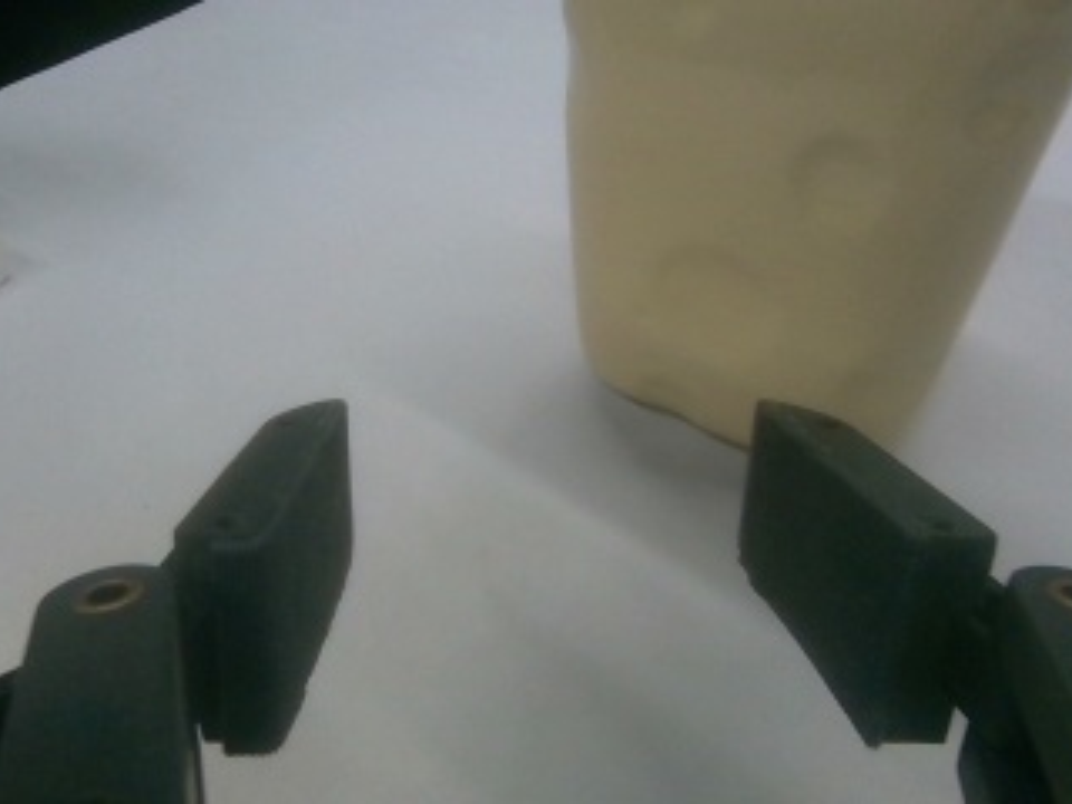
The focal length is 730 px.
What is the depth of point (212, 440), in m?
0.205
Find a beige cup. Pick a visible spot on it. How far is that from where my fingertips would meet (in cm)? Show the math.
Where the fingertips would meet: at (542, 444), depth ≈ 11.2 cm
Beige cup: at (809, 139), depth ≈ 11.6 cm
Forward = object depth - fingertip depth = 11.6 - 11.2 = 0.4 cm
Right of the fingertips ≈ 4.3 cm
Down from the fingertips ≈ -4.9 cm
Distance = sqrt(forward^2 + right^2 + down^2) = sqrt(0.4^2 + 4.3^2 + (-4.9)^2) = 6.5 cm
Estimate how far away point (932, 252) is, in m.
0.121
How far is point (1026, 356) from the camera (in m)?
0.192
